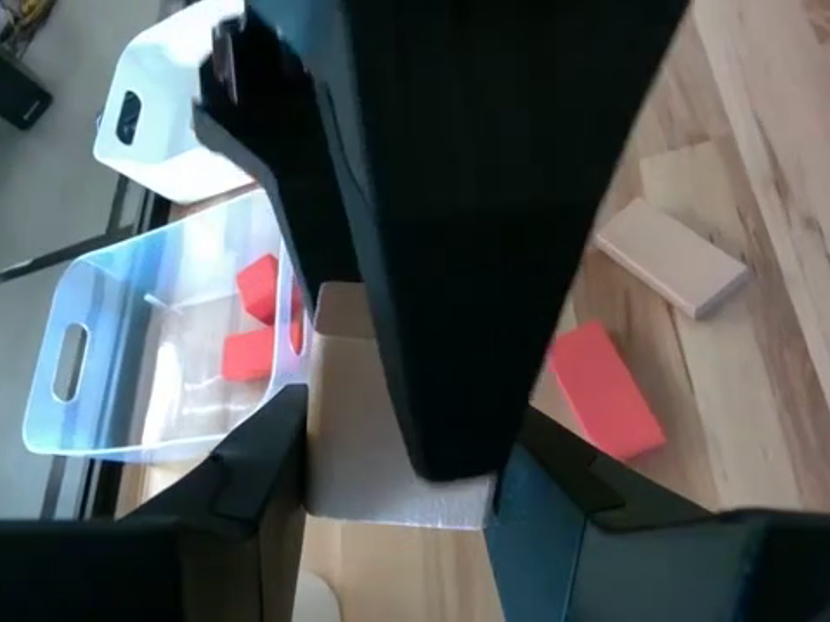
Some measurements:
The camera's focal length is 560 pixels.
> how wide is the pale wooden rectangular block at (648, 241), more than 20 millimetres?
yes
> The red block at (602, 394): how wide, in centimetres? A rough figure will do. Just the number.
3
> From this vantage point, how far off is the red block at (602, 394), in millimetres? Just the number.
250
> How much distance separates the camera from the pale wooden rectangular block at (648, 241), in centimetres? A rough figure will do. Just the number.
27
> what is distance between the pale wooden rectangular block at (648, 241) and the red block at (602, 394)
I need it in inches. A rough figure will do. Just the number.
3
